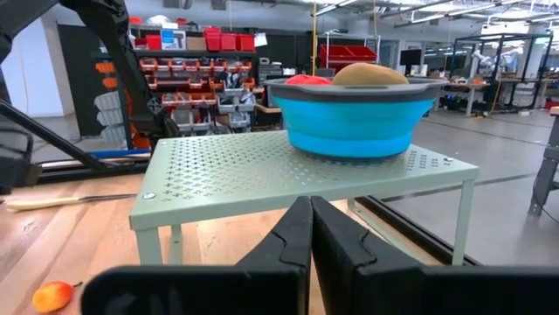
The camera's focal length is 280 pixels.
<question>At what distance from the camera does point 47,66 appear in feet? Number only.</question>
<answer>14.1</answer>
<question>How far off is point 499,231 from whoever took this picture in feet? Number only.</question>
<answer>6.8</answer>
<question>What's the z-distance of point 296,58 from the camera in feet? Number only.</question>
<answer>17.8</answer>
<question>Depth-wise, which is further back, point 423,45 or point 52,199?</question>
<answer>point 423,45</answer>
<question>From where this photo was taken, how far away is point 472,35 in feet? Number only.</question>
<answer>17.4</answer>
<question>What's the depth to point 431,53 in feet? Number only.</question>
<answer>17.5</answer>
